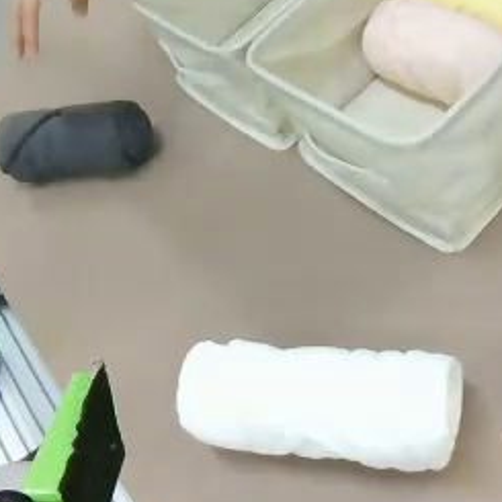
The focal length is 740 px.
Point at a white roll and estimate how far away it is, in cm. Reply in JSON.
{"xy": [380, 410], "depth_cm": 47.4}
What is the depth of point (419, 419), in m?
0.460
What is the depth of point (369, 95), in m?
0.756
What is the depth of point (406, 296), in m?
0.608
